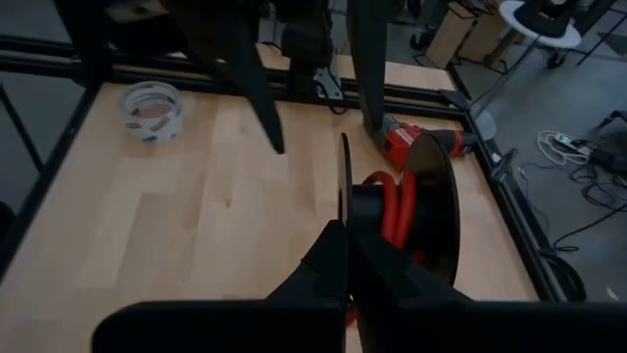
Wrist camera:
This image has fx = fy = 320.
Along the camera's viewing axis, the spot at (x=104, y=131) is 0.51 metres out.
The spot at (x=300, y=103) lies at roughly 0.64 metres from the camera.
From the viewpoint, the spot at (x=542, y=67) is farther than the spot at (x=134, y=222) by approximately 2.21 metres.
The additional distance from the camera to the spot at (x=526, y=77), beyond the spot at (x=506, y=147), is 0.56 metres.
